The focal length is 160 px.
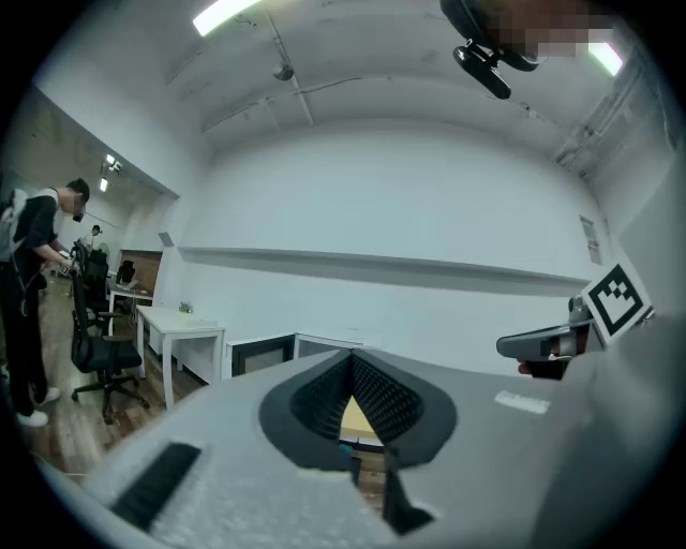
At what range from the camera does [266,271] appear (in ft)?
4.309

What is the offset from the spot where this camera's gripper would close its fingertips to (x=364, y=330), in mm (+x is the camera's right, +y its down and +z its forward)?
(127, 344, 962)

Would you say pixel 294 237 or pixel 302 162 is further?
pixel 302 162

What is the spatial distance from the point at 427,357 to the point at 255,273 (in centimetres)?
151.3

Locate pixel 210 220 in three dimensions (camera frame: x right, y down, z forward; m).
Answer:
(-1.478, -0.581, 1.429)

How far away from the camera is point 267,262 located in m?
1.330

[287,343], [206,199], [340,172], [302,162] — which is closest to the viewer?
[287,343]

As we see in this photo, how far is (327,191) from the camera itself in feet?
3.876

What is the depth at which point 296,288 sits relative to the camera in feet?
4.031

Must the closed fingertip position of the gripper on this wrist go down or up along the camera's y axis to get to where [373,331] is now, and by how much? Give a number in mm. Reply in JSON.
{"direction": "down", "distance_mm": 349}

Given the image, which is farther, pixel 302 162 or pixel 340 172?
pixel 302 162

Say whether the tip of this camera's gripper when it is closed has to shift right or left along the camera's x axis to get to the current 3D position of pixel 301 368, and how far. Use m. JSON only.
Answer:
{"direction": "left", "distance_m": 0.033}

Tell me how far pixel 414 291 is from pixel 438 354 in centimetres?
47.4

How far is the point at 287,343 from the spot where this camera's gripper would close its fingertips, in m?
0.705

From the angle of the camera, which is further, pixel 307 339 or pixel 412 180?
pixel 412 180

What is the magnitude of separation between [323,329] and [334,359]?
1.099 meters

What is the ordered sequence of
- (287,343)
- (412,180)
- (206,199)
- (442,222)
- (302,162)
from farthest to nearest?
(206,199)
(302,162)
(412,180)
(442,222)
(287,343)

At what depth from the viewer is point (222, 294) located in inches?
53.94

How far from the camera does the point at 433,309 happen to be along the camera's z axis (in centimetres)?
101.2

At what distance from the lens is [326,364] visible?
93 mm

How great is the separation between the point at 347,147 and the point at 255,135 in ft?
4.980

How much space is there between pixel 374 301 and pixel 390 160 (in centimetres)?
113.7

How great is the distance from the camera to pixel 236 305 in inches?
51.67

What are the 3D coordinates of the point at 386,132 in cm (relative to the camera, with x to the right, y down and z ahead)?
(39.0, -134.0, 122.6)

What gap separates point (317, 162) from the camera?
128.1cm

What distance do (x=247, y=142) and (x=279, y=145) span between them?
2.489 ft

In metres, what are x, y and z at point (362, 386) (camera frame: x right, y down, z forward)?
(0.012, 0.077, 0.096)
